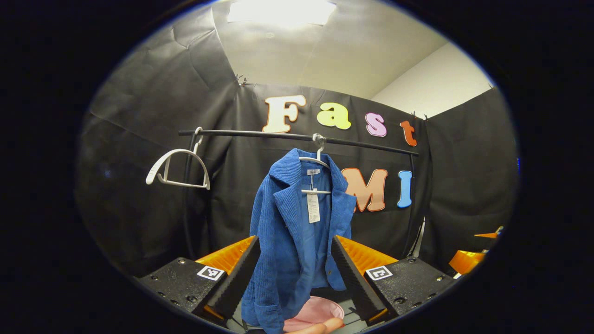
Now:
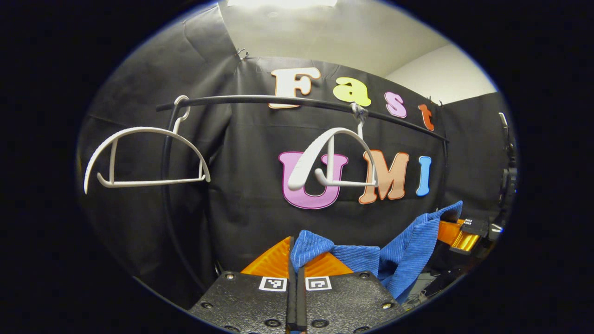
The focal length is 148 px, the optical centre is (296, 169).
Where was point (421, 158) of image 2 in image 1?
[401, 173]
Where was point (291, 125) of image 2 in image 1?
[280, 148]
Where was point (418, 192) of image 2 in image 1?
[400, 204]
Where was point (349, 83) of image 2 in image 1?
[331, 108]
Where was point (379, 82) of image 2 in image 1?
[361, 104]
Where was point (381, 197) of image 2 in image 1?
[361, 209]
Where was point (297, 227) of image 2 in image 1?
hidden
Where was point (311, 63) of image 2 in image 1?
[299, 90]
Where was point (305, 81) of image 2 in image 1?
[293, 109]
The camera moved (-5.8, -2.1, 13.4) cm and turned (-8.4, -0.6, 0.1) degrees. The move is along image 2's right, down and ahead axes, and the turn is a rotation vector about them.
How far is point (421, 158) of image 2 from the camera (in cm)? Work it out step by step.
In image 1: (401, 173)
Lens distortion: too large to triangulate
Estimated depth: about 64.9 cm
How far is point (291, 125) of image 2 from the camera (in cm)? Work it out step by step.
In image 1: (280, 148)
Lens distortion: too large to triangulate
Estimated depth: about 65.7 cm
